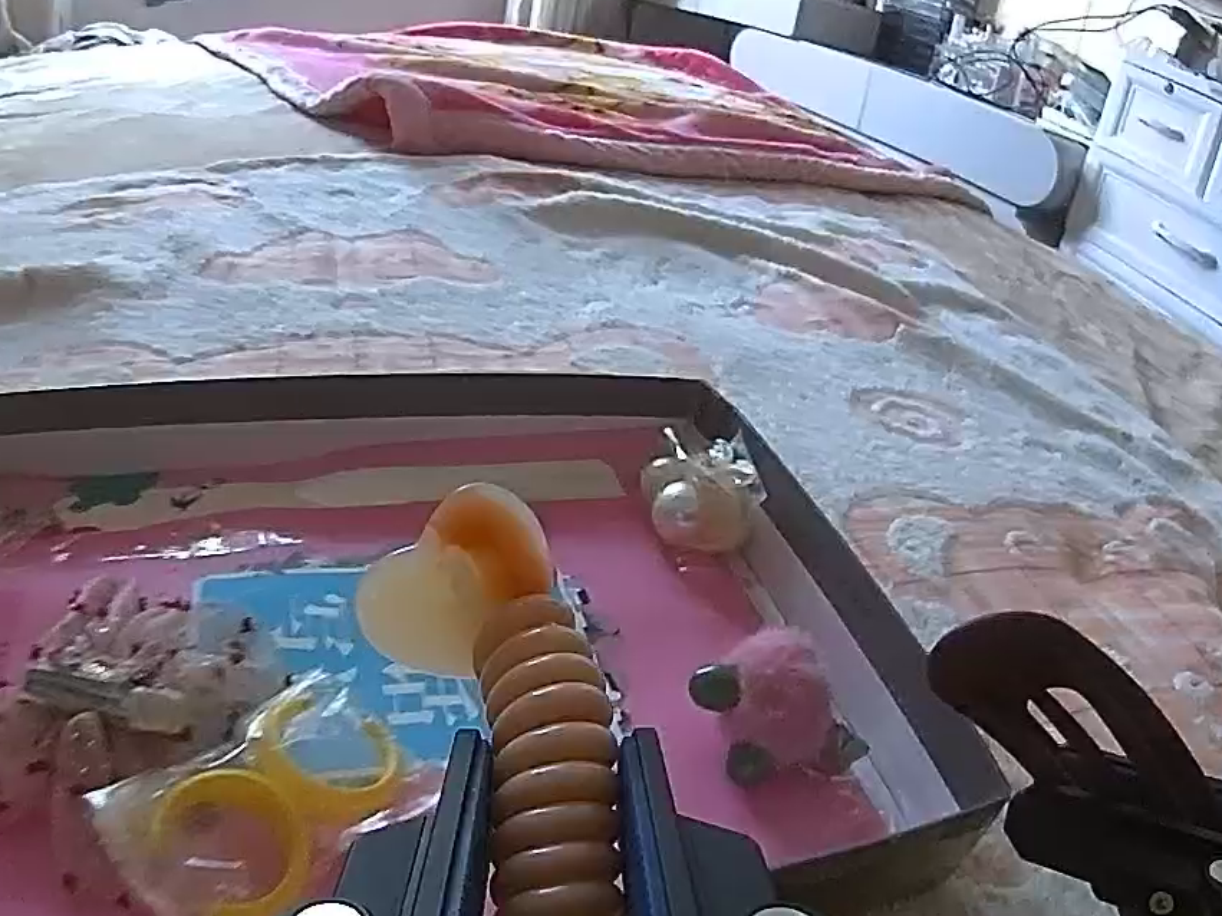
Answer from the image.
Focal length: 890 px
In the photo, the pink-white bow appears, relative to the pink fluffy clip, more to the left.
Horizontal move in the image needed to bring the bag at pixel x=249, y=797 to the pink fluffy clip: right.
